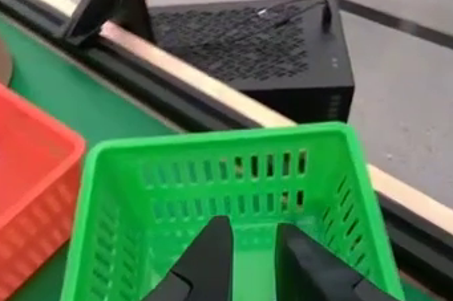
Measured from the fingertips, the green tray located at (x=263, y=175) is 89 mm away.
